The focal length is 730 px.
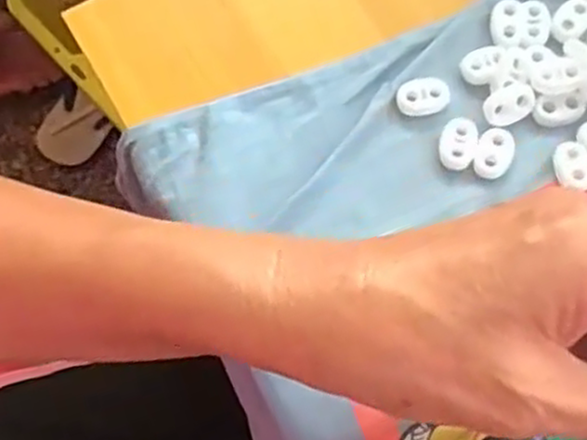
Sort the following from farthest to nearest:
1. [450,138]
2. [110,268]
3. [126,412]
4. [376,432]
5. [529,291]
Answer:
[126,412], [450,138], [376,432], [110,268], [529,291]

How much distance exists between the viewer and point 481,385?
0.599 ft

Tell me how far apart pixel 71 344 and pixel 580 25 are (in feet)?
0.821

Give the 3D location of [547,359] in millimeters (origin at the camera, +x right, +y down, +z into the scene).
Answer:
(66, 36, 184)

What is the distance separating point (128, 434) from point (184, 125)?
0.175 m

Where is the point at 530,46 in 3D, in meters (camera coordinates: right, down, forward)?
(0.103, -0.075, 0.320)

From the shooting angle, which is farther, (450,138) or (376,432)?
(450,138)

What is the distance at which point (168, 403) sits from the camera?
0.397 metres

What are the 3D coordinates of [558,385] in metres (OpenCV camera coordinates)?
(0.069, 0.043, 0.184)

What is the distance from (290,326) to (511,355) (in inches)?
2.31

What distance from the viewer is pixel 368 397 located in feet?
0.642

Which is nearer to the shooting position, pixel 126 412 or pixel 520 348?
pixel 520 348

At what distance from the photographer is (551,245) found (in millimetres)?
180

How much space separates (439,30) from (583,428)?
0.654 ft

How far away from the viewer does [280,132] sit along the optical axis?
0.320 metres

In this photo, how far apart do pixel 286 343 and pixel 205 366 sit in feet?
0.690

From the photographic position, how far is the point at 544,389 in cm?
18.3

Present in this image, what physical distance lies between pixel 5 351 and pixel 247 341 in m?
0.107

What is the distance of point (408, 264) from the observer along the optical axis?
0.640 ft

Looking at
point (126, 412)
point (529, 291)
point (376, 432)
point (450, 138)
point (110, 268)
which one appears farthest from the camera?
point (126, 412)

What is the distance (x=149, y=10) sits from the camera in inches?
13.83

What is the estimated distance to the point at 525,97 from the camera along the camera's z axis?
310 mm
